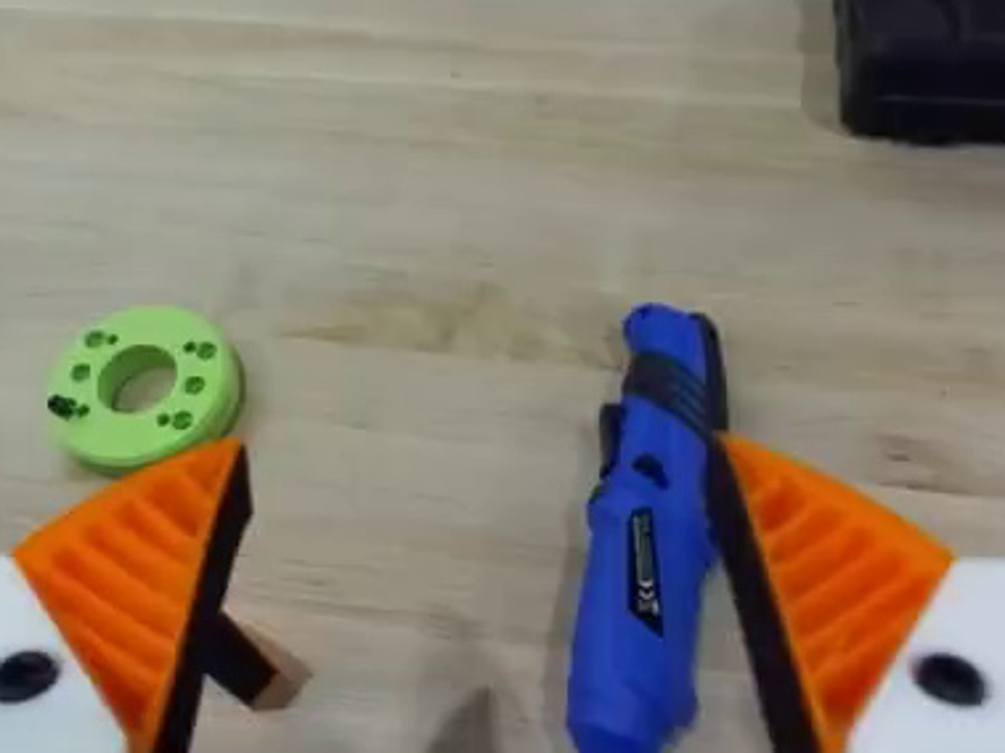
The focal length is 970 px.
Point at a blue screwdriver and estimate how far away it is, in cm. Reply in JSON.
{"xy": [653, 550], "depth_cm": 37.6}
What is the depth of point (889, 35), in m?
0.480
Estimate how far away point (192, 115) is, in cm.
57.1
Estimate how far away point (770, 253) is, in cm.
49.3
